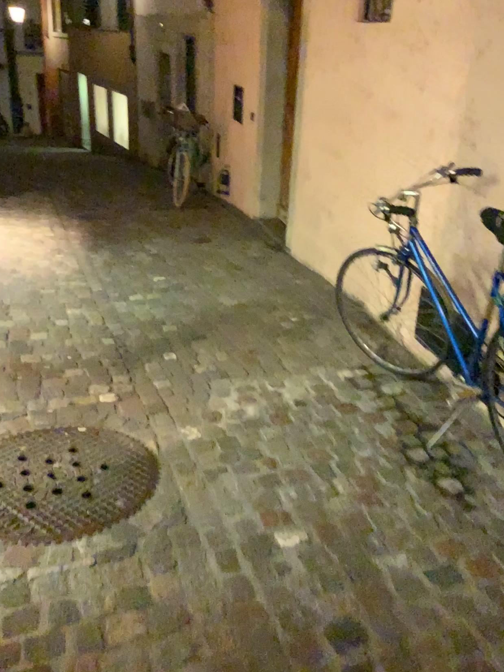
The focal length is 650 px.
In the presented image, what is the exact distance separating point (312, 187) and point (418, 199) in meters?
1.96

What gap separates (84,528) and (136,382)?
107cm

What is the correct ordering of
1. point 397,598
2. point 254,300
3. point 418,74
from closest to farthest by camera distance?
1. point 397,598
2. point 418,74
3. point 254,300

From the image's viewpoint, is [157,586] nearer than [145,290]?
Yes

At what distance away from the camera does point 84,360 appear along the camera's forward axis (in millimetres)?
3202

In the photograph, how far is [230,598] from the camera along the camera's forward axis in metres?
1.76

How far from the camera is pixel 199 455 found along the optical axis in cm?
245

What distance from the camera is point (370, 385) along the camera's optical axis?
305cm

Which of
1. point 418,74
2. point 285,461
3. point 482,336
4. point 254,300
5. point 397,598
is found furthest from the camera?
point 254,300

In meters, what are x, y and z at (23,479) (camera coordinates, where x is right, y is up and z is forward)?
(-0.78, -0.49, 2.26)

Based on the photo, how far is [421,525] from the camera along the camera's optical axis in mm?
2081

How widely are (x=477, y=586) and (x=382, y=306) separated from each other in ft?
5.88

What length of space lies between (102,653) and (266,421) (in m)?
1.27

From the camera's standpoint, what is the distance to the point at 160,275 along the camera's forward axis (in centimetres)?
456

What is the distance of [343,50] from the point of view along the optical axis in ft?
13.7

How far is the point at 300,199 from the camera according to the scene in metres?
4.89

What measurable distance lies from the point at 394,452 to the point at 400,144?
1.78 m

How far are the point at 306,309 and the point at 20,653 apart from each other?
2.76 m

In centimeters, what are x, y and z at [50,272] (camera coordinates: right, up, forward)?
(-140, 44, 453)

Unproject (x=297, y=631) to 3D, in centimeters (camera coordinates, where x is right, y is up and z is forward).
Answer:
(11, -74, 166)

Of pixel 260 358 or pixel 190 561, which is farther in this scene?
pixel 260 358

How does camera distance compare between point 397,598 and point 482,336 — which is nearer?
point 397,598

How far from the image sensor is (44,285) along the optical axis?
428cm
